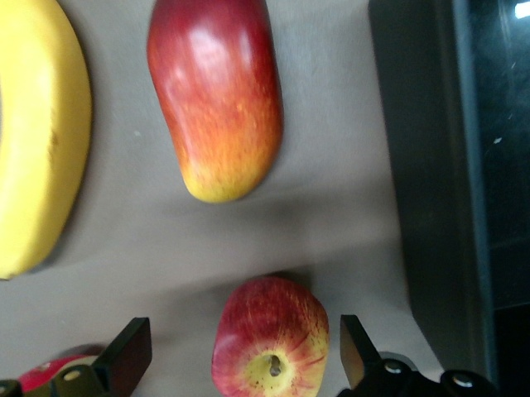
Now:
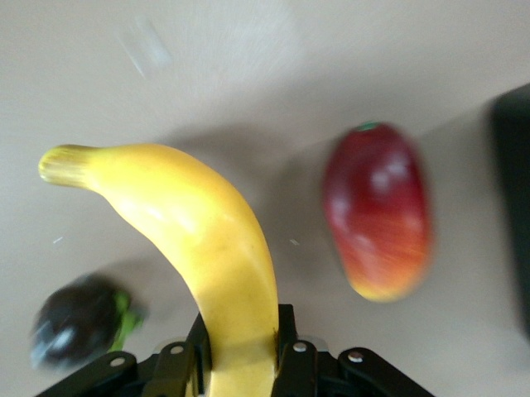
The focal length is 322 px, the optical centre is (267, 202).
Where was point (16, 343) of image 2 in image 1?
out of view
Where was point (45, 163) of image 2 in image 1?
out of view
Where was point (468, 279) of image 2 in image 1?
[340, 220]
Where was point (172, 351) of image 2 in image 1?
on the gripper
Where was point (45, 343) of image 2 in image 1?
out of view
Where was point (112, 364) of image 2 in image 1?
on the gripper
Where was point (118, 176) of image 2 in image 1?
out of view
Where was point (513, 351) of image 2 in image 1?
[391, 332]
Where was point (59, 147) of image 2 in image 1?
out of view
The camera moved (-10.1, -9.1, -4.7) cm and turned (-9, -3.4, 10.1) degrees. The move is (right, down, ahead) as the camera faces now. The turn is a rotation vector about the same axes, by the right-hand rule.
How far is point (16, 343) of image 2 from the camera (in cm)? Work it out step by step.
Same point in image 1: out of view, so can't triangulate
Depth ≈ 28.4 cm
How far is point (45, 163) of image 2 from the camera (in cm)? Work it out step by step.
Same point in image 1: out of view, so can't triangulate
Depth ≈ 13.4 cm
